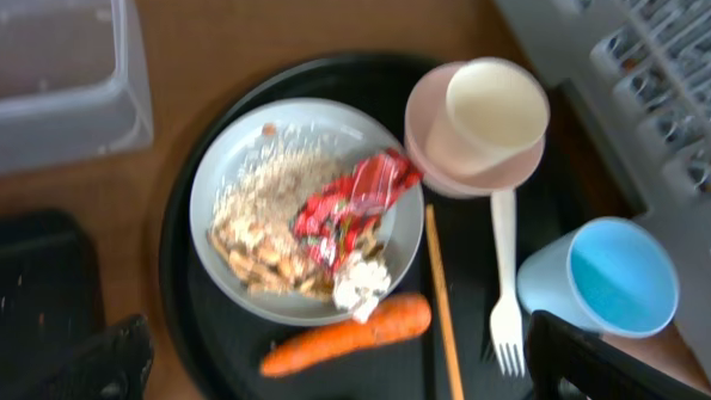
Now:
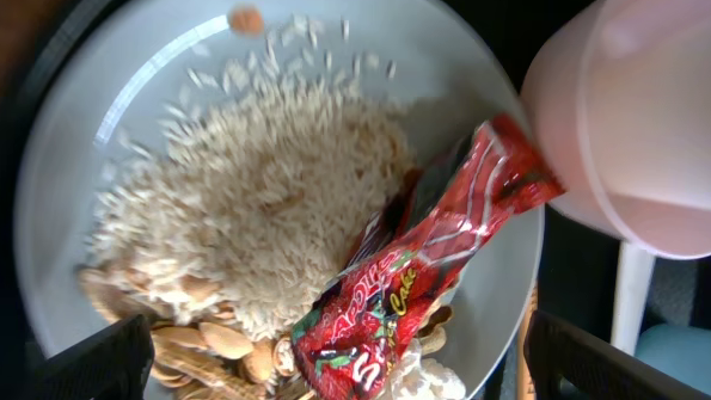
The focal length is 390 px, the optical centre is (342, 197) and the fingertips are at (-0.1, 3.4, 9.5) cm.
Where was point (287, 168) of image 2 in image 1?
[288, 181]
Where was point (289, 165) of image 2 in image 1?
[289, 180]
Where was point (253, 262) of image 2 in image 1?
[276, 216]
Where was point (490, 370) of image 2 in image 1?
[406, 268]
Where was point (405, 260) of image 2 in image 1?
[341, 205]
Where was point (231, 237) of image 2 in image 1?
[266, 207]
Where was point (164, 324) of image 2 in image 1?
[241, 252]
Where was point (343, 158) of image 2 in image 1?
[314, 175]
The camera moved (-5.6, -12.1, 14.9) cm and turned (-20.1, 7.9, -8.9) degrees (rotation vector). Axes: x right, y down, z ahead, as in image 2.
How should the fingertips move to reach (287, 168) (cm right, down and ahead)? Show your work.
Match in image 1: (288, 181)
Lens distortion: small
Corrected for the turn = (288, 181) rotated by (20.1, -7.9, 8.9) degrees = (239, 19)
Disparity in y = 19 - 168 = -149 px
Pixels from centre = 19 - 197 = -178 px
Depth = (focal length * move down - pixels from centre * move ahead) / disparity = (390 * (-12.1) - (-178) * 14.9) / (-149) = (-4719 - (-2652.2)) / (-149) = -2066.8 / (-149) = 13.9 cm
Right of the camera = (x - centre x) * depth / focal length = (287 - 342) * 13.9 / 390 = -2.0 cm
Down from the camera = (y - centre y) * depth / focal length = (168 - 197) * 13.9 / 390 = -1.0 cm
From the fingertips = (right, down, depth) - fingertips = (-2.0, -1.0, 13.9) - (-0.1, 3.4, 9.5) = (-1.9, -4.4, 4.4) cm
Between the fingers? no
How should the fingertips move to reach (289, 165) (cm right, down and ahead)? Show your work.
Match in image 1: (289, 180)
Lens distortion: small
Corrected for the turn = (289, 180) rotated by (20.1, -7.9, 8.9) degrees = (240, 18)
Disparity in y = 18 - 165 = -147 px
Pixels from centre = 18 - 197 = -179 px
Depth = (focal length * move down - pixels from centre * move ahead) / disparity = (390 * (-12.1) - (-179) * 14.9) / (-147) = (-4719 - (-2667.1)) / (-147) = -2051.9 / (-147) = 14.0 cm
Right of the camera = (x - centre x) * depth / focal length = (289 - 342) * 14.0 / 390 = -1.9 cm
Down from the camera = (y - centre y) * depth / focal length = (165 - 197) * 14.0 / 390 = -1.1 cm
From the fingertips = (right, down, depth) - fingertips = (-1.9, -1.1, 14.0) - (-0.1, 3.4, 9.5) = (-1.8, -4.5, 4.5) cm
Between the fingers? no
